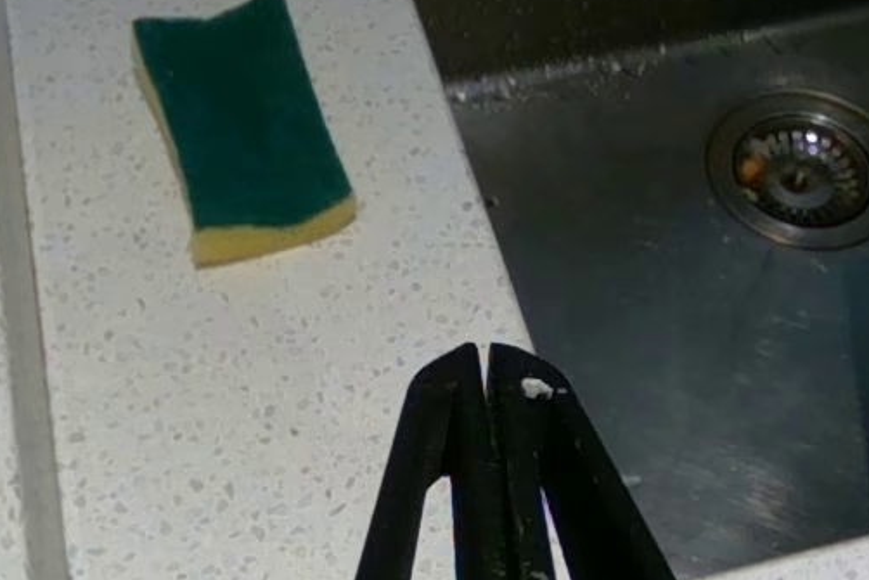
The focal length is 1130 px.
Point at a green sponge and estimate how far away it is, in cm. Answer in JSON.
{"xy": [222, 63], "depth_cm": 36.6}
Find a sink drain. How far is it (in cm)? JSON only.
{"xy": [805, 167], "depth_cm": 67.8}
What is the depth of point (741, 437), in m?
0.59
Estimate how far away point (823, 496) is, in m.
0.58
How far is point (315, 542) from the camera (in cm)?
33.8
